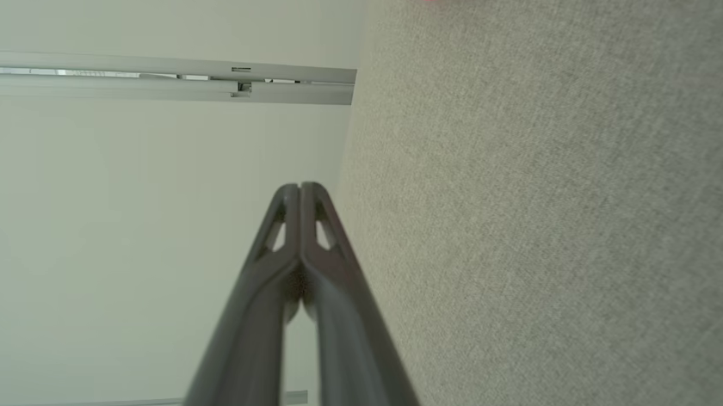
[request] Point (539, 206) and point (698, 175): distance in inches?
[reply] 2.5in
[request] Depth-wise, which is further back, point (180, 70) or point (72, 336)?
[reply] point (72, 336)
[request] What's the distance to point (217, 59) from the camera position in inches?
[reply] 28.6in
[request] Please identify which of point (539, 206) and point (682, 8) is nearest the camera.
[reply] point (682, 8)
